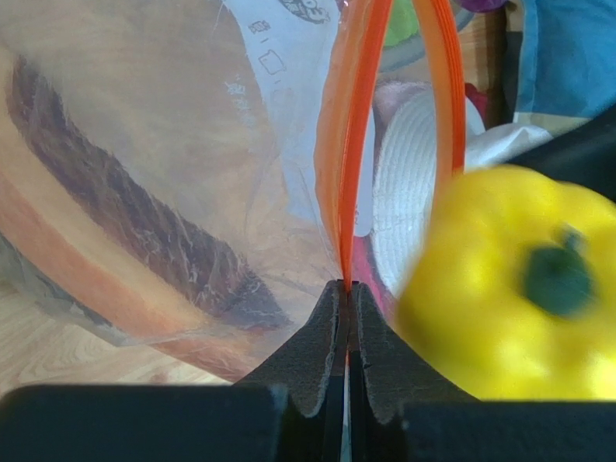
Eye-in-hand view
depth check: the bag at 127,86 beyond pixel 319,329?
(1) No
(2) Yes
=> (2) Yes
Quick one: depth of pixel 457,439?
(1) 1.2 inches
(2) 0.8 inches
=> (1) 1.2 inches
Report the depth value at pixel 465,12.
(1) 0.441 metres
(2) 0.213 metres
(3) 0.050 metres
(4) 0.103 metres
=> (1) 0.441 metres
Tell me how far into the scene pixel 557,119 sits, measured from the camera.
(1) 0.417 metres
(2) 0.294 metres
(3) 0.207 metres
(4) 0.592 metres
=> (4) 0.592 metres
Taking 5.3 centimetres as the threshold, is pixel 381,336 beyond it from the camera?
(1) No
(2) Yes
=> (2) Yes
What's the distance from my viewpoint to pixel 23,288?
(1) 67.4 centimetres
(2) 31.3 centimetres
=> (2) 31.3 centimetres
